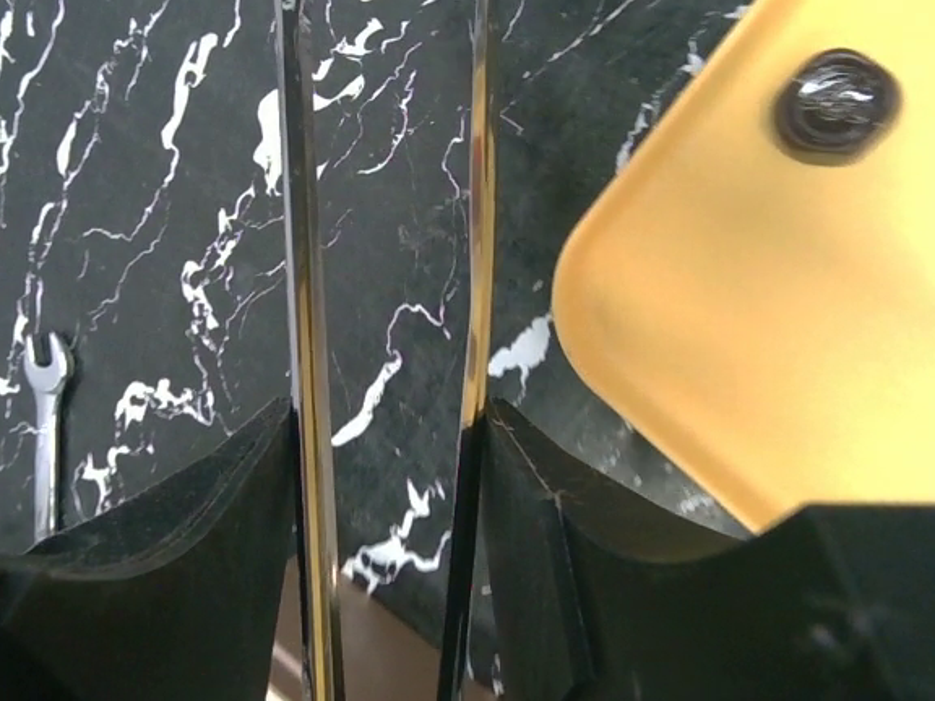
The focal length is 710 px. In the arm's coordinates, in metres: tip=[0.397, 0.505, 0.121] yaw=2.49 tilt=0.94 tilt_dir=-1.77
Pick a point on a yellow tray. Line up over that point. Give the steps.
Yellow tray: at (818, 315)
Spot straight below the gripper: (536, 361)
Gap right in the picture ~ 0.079 m
Gap up in the picture ~ 0.017 m
Picture right, in the arm's axes = (cos(yaw), sin(yaw)) = (cos(2.49), sin(2.49)) = (-0.795, 0.606)
Picture up, in the arm's axes = (-sin(yaw), cos(yaw)) = (-0.606, -0.795)
Move = gap right * picture right + gap up * picture up = 0.079 * (-0.795, 0.606) + 0.017 * (-0.606, -0.795) = (-0.073, 0.034) m
Target = tip + move = (0.397, 0.505) + (-0.073, 0.034) = (0.324, 0.539) m
Length of the move = sqrt((-0.073)**2 + 0.034**2) = 0.081 m
Lined up already (within 0.02 m)? 0.081 >= 0.02, so no
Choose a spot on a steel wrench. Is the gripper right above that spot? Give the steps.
Steel wrench: at (49, 375)
Spot straight below the gripper: (536, 361)
Gap right in the picture ~ -0.251 m
Gap up in the picture ~ -0.020 m
Picture right, in the arm's axes = (cos(yaw), sin(yaw)) = (cos(2.49), sin(2.49)) = (-0.795, 0.606)
Picture up, in the arm's axes = (-sin(yaw), cos(yaw)) = (-0.606, -0.795)
Move = gap right * picture right + gap up * picture up = -0.251 * (-0.795, 0.606) + (-0.020) * (-0.606, -0.795) = (0.212, -0.136) m
Target = tip + move = (0.397, 0.505) + (0.212, -0.136) = (0.609, 0.369) m
Length of the move = sqrt(0.212**2 + (-0.136)**2) = 0.252 m
Lined up (within 0.02 m)? 0.252 >= 0.02, so no
